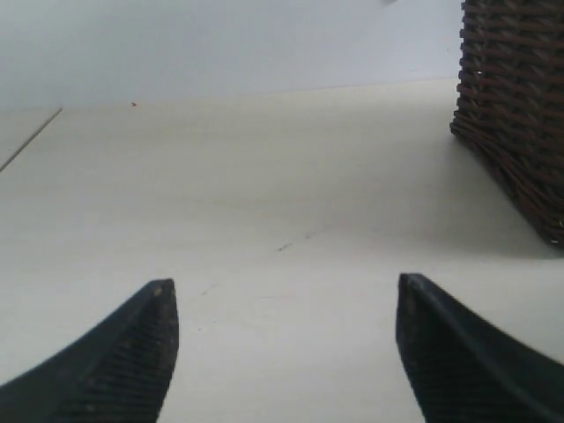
Of the spot at <172, 42> and the spot at <369, 384>, nearest the camera position is the spot at <369, 384>.
Relative to the camera, the spot at <251, 32> sits at a depth of 63.2 cm.
In camera coordinates, the spot at <276, 33> has a depth of 63.2 cm.
Relative to the camera, the spot at <560, 165> sits at a depth of 34.4 cm.
The spot at <356, 110> sits 60.6 cm from the camera.
